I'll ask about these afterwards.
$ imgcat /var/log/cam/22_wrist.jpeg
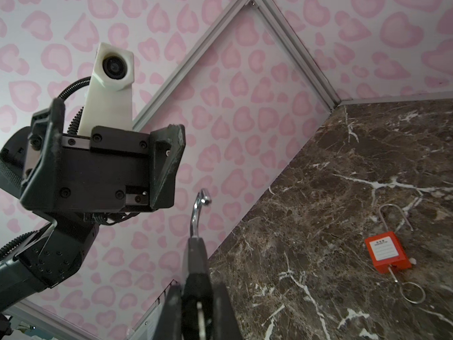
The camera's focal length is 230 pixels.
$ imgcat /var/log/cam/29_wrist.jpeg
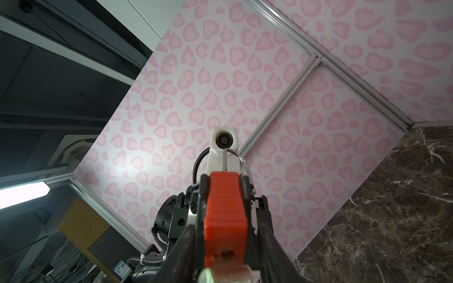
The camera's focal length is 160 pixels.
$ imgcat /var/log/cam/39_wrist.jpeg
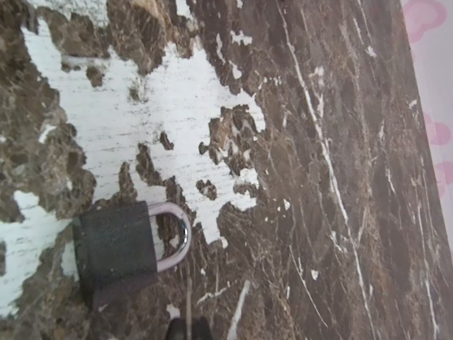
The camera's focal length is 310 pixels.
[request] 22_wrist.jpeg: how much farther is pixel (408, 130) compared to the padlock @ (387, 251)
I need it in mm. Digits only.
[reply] 136
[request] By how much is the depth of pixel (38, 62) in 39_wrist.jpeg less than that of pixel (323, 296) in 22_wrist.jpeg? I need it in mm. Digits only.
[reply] 286
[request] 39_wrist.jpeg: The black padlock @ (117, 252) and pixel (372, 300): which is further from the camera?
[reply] pixel (372, 300)
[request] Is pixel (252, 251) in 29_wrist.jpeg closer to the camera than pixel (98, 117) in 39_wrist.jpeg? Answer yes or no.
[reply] Yes.
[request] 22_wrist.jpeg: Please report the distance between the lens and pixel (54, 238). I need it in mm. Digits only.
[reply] 225
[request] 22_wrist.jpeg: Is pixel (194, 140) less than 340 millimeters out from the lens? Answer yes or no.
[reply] No.
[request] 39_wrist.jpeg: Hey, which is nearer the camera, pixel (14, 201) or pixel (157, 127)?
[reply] pixel (14, 201)
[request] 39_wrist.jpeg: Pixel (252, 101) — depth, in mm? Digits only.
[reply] 198
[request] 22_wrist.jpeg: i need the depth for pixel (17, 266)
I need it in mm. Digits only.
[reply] 222
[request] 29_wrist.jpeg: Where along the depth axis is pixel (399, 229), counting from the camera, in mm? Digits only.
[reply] 383
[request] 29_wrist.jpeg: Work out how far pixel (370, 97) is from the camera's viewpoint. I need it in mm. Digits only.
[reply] 575
